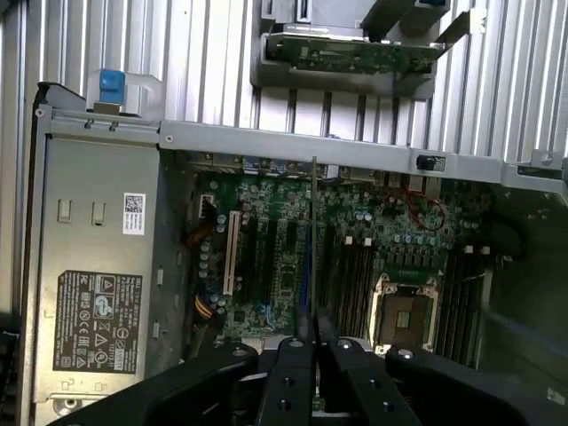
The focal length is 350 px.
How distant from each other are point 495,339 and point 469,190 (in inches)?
6.57

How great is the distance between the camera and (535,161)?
0.249m

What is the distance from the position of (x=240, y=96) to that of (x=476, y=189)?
28.0 cm

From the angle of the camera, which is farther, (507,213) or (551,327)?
(507,213)

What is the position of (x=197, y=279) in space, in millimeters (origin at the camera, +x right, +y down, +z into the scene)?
(-89, 65, 364)

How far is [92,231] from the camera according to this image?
212mm

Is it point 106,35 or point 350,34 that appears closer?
point 350,34

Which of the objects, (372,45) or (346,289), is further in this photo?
(346,289)

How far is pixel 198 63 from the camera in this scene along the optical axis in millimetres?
370

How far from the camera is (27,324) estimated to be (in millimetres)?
210

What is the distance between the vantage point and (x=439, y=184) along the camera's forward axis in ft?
1.156

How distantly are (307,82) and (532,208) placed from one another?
9.99 inches

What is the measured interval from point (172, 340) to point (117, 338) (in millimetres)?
93

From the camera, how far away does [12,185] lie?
0.357 meters

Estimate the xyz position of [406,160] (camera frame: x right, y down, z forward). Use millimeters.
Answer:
(79, -37, 224)

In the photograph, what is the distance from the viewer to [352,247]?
0.376 m

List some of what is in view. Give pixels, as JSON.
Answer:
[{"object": "ram", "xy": [312, 240]}]

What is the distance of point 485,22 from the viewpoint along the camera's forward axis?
401mm
